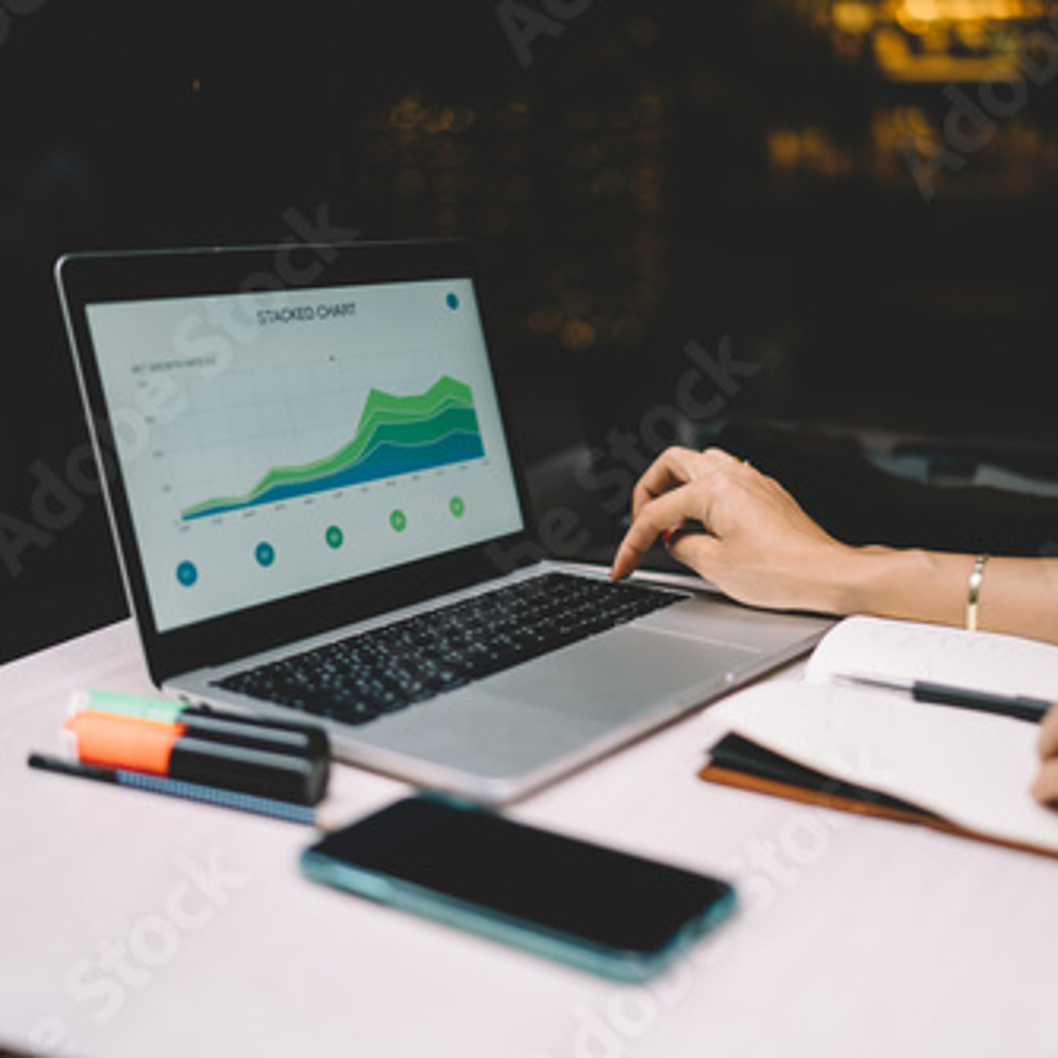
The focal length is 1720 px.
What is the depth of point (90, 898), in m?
0.597
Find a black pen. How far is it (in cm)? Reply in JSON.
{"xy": [175, 790], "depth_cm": 66.1}
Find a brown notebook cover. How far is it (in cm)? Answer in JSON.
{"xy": [837, 793], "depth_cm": 66.1}
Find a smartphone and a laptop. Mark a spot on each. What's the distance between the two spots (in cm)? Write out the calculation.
Smartphone: pixel (524, 885), depth ≈ 58.2 cm
Laptop: pixel (369, 521), depth ≈ 87.3 cm
Difference across the image ≈ 15.6 cm
Depth difference = 87.3 - 58.2 = 29.1 cm
Total distance = sqrt(difference across the image^2 + depth difference^2) = sqrt(15.6^2 + 29.1^2) = 33.0 cm
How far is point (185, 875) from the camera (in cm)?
60.8
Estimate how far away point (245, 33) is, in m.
1.059
